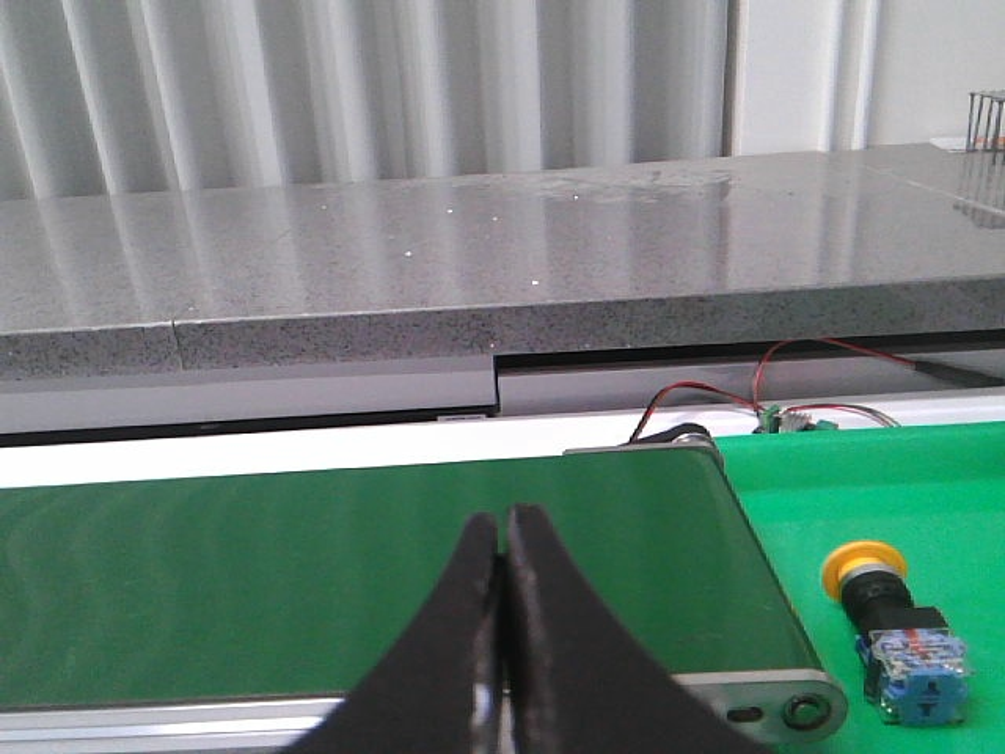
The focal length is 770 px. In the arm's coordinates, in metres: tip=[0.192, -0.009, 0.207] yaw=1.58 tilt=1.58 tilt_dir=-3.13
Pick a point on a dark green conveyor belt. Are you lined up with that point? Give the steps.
Dark green conveyor belt: pixel (316, 583)
Spot straight below the gripper: below the picture
Error right in the picture ≈ -0.088 m
Error up in the picture ≈ 0.170 m
Picture right, in the arm's axes = (cos(yaw), sin(yaw)) = (cos(1.58), sin(1.58)) = (-0.009, 1.000)
Picture up, in the arm's axes = (-sin(yaw), cos(yaw)) = (-1.000, -0.009)
Move = error right × picture right + error up × picture up = -0.088 × (-0.009, 1.000) + 0.170 × (-1.000, -0.009) = (-0.169, -0.090) m
Target = tip + move = (0.192, -0.009) + (-0.169, -0.090) = (0.023, -0.099) m
Length of the move = √((-0.169)² + (-0.090)²) = 0.191 m
Lined up (within 0.02 m)? 0.191 ≥ 0.02, so no
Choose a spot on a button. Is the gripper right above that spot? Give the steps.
Button: pixel (891, 630)
Spot straight below the gripper: below the picture
Error right in the picture ≈ 0.149 m
Error up in the picture ≈ 0.172 m
Picture right, in the arm's axes = (cos(yaw), sin(yaw)) = (cos(1.58), sin(1.58)) = (-0.009, 1.000)
Picture up, in the arm's axes = (-sin(yaw), cos(yaw)) = (-1.000, -0.009)
Move = error right × picture right + error up × picture up = 0.149 × (-0.009, 1.000) + 0.172 × (-1.000, -0.009) = (-0.173, 0.147) m
Target = tip + move = (0.192, -0.009) + (-0.173, 0.147) = (0.019, 0.138) m
Length of the move = √((-0.173)² + 0.147²) = 0.227 m
Lined up (within 0.02 m)? 0.227 ≥ 0.02, so no
